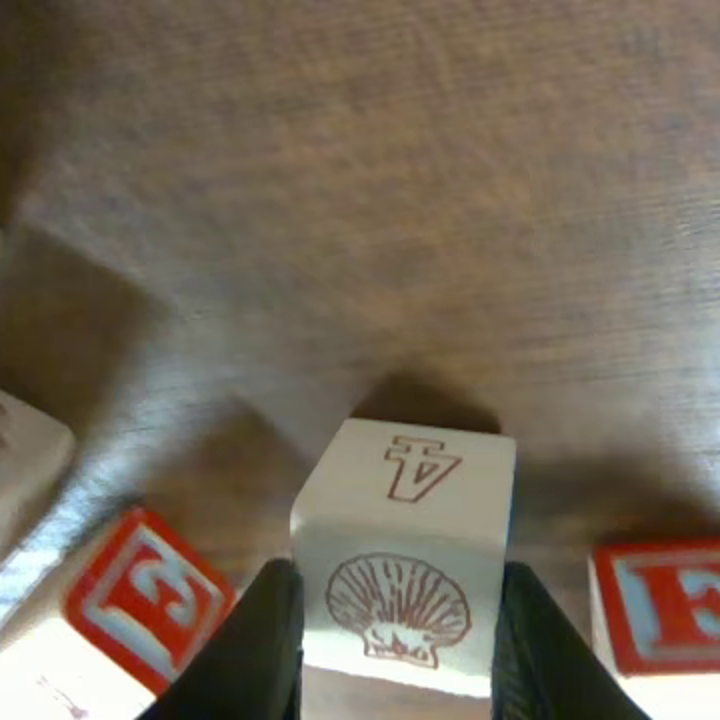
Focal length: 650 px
A cursor meant for the pale block located at x=399, y=517 was placed on the red-faced block located at x=707, y=647 by mistake. Which direction, as seen in this photo, corrects it: right or left?
Answer: Left.
Tap the pale block located at x=399, y=517 on its side farthest from the red-faced block located at x=707, y=647. Does it scoot right or left as the camera sees it?
Answer: Right.
